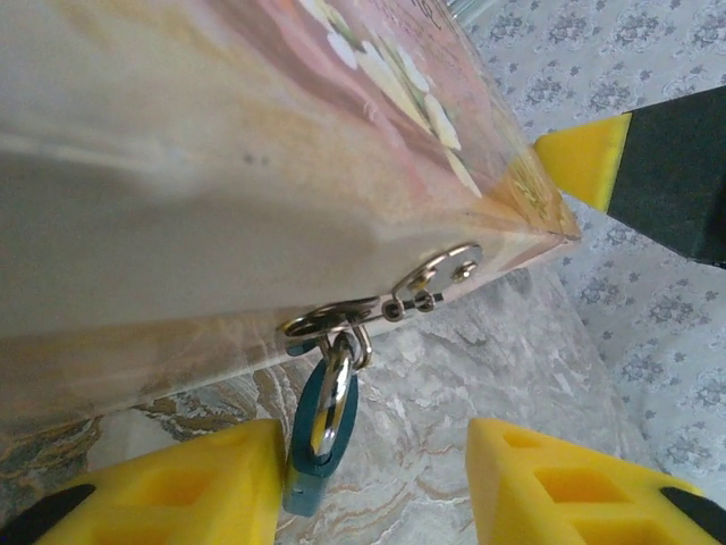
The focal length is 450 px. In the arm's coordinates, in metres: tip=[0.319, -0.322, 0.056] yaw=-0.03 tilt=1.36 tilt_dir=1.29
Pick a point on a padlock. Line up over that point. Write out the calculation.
Padlock: pixel (320, 436)
Where the gripper would land: (250, 487)
Gap right in the image ≈ -0.015 m, after correcting for the viewing angle (in raw pixels, the point is right of the landing spot)
Gap up in the image ≈ -0.004 m
Image right, in the arm's axes = (cos(yaw), sin(yaw)) = (cos(-0.03), sin(-0.03)) = (1.000, -0.030)
Image up, in the arm's axes = (-sin(yaw), cos(yaw)) = (0.030, 1.000)
Move = gap right × image right + gap up × image up = -0.015 × (1.000, -0.030) + (-0.004) × (0.030, 1.000) = (-0.015, -0.004) m
New position = tip + move = (0.319, -0.322) + (-0.015, -0.004) = (0.304, -0.326) m
Length of the move = √((-0.015)² + (-0.004)²) = 0.016 m
Lined up before the move (within 0.02 m)? 0.016 < 0.02, so yes
